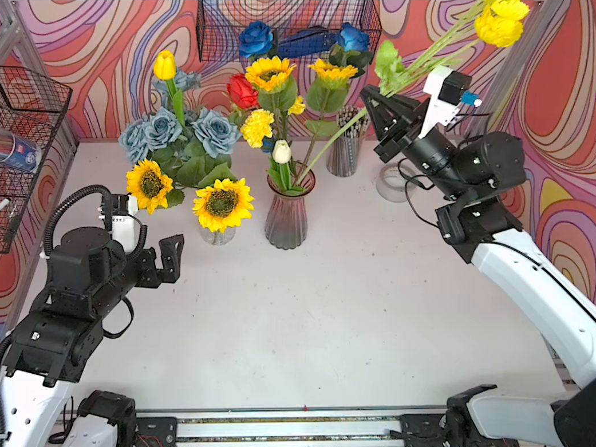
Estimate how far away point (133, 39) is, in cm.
102.6
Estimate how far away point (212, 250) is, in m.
0.998
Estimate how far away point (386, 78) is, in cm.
57.2
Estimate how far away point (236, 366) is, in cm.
83.4
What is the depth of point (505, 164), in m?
0.503
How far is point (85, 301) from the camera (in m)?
0.495
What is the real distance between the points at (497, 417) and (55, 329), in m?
0.606
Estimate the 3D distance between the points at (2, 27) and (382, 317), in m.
1.048
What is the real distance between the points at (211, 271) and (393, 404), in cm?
45.4
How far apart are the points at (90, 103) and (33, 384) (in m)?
0.867
